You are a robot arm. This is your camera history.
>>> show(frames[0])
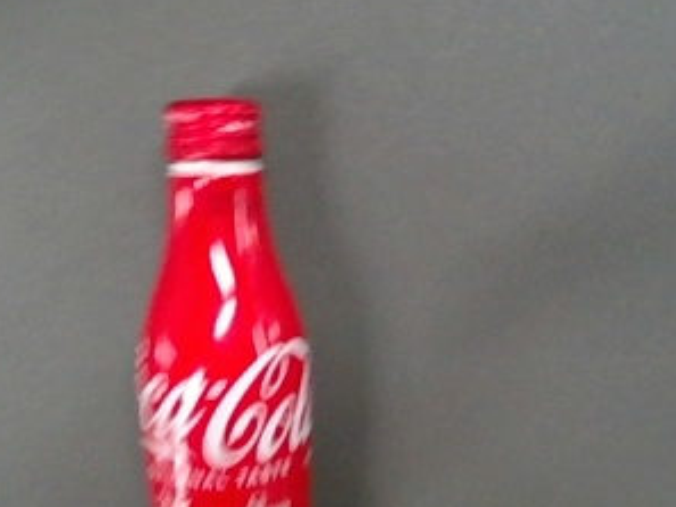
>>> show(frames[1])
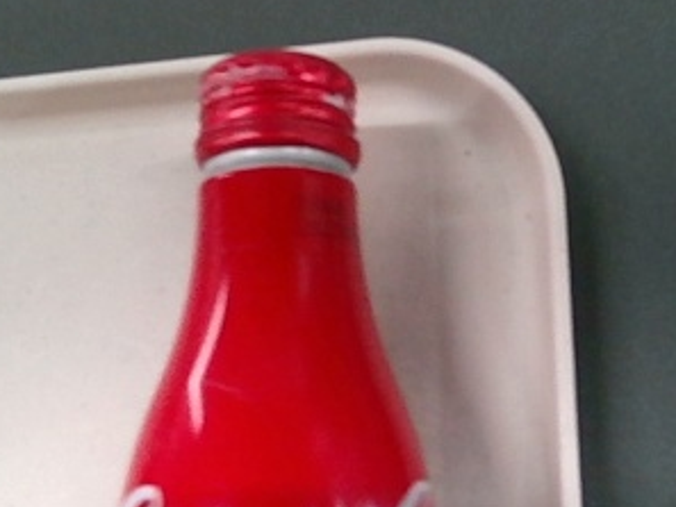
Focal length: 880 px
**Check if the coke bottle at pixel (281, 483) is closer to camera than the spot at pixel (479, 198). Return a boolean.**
true

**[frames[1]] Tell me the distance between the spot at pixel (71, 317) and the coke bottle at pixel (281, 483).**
3.3 in

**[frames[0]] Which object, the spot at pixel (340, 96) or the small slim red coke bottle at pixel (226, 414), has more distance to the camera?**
the spot at pixel (340, 96)

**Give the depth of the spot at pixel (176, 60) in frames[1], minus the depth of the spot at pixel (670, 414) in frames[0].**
-4.2 in

